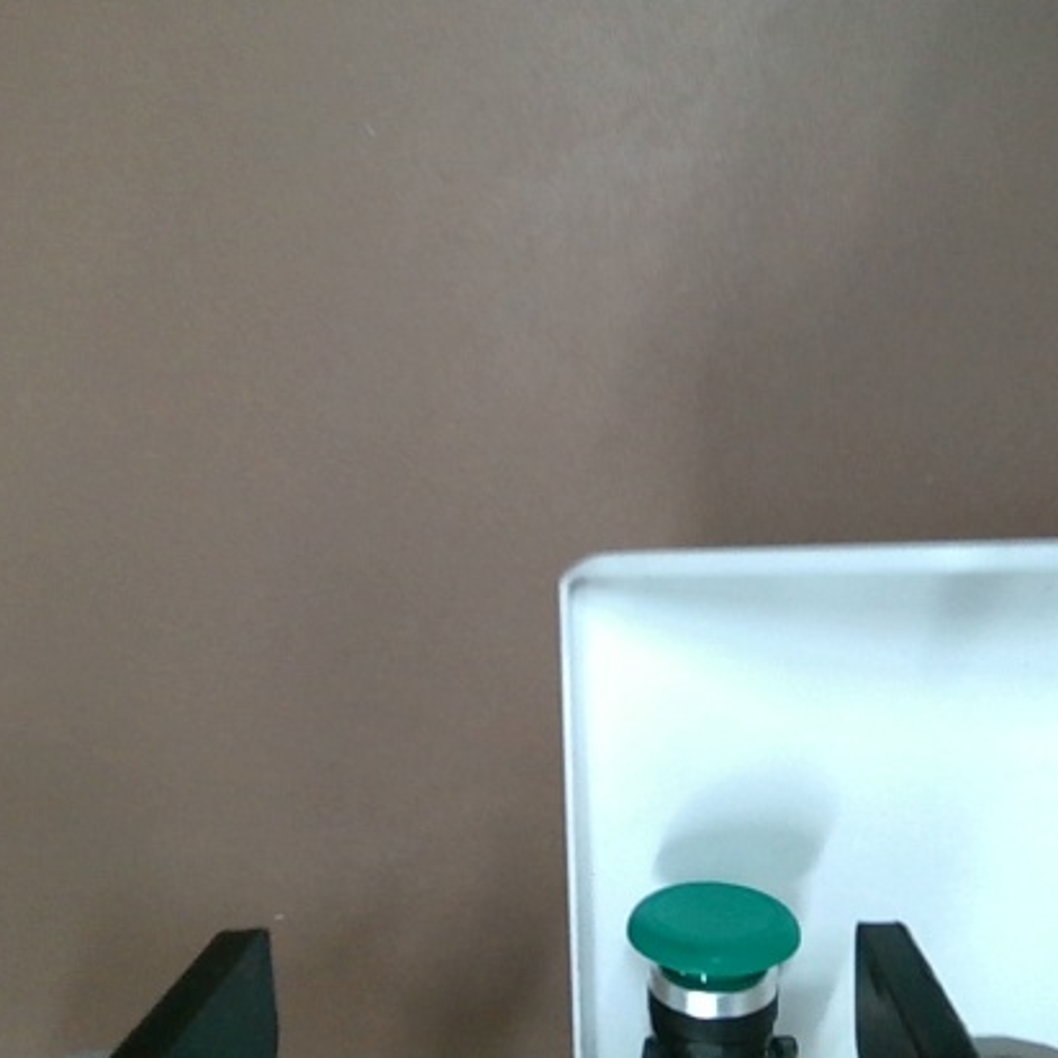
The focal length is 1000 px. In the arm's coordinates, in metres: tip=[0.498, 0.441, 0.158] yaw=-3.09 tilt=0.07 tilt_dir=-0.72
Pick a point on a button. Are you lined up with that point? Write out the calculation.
Button: pixel (710, 936)
Going straight down, the gripper lands at: (618, 734)
Gap right in the picture ≈ 0.025 m
Gap up in the picture ≈ -0.017 m
Picture right, in the arm's axes = (cos(yaw), sin(yaw)) = (cos(-3.09), sin(-3.09)) = (-0.999, -0.052)
Picture up, in the arm's axes = (-sin(yaw), cos(yaw)) = (0.052, -0.999)
Move = gap right · picture right + gap up · picture up = 0.025 · (-0.999, -0.052) + (-0.017) · (0.052, -0.999) = (-0.026, 0.016) m
Target = tip + move = (0.498, 0.441) + (-0.026, 0.016) = (0.472, 0.457) m
Length of the move = √((-0.026)² + 0.016²) = 0.031 m
Lined up (within 0.02 m)? 0.031 ≥ 0.02, so no
